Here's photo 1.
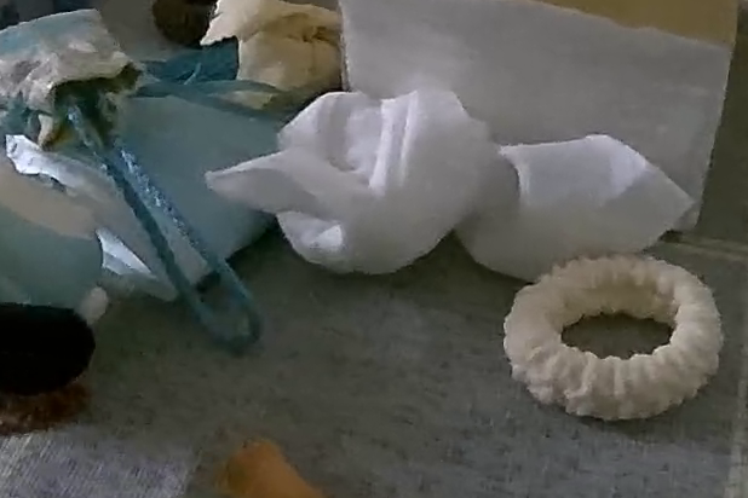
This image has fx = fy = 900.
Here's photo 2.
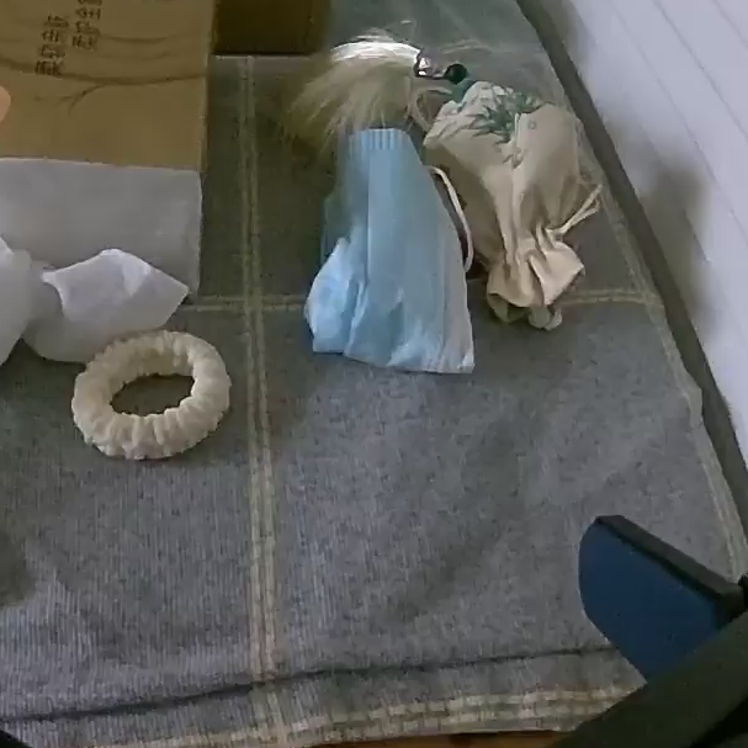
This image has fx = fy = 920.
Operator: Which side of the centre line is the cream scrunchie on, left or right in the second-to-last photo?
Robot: right
